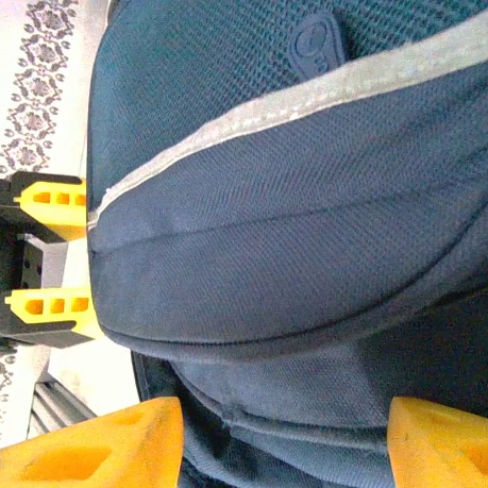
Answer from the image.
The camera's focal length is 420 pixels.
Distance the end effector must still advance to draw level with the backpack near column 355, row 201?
Roughly 0.014 m.
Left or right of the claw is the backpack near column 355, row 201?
Right.
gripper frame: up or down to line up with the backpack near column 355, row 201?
Up.
